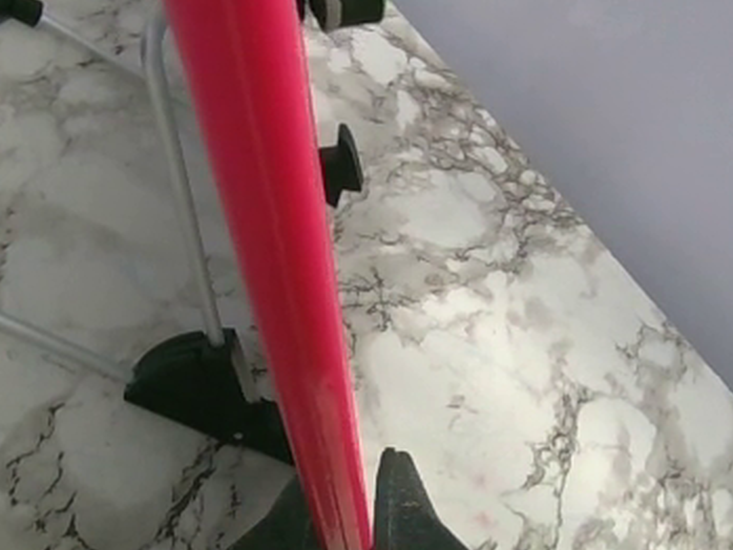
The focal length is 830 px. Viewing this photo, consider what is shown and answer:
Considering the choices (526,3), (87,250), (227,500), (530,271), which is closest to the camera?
(227,500)

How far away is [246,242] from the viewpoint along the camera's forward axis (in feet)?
0.210

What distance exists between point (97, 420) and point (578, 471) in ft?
0.794

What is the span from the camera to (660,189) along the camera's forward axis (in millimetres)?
574

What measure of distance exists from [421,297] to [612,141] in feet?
0.815

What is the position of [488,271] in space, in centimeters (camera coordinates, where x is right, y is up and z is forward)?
(6.8, 0.1, 45.6)

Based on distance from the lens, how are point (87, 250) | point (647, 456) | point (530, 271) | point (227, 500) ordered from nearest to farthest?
point (227, 500), point (87, 250), point (647, 456), point (530, 271)

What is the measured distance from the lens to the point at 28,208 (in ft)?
0.958

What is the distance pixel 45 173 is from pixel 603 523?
291mm

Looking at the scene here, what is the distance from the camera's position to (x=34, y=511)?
22.9 centimetres

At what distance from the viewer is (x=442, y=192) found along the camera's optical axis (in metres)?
0.476

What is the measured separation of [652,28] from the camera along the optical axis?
54.1 centimetres

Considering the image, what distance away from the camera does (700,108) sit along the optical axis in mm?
543

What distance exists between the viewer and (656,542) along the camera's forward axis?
0.402 m

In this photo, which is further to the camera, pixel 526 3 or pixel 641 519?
pixel 526 3

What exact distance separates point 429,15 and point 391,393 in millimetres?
348

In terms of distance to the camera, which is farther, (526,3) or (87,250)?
(526,3)

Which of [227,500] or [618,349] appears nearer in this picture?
[227,500]

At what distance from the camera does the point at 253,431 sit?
0.283 metres

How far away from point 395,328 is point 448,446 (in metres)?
0.060

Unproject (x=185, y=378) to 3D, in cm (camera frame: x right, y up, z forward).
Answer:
(-5.8, -3.4, 26.6)

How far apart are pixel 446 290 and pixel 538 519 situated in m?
0.125

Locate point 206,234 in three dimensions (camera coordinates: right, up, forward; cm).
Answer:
(-6.4, 1.6, 33.9)
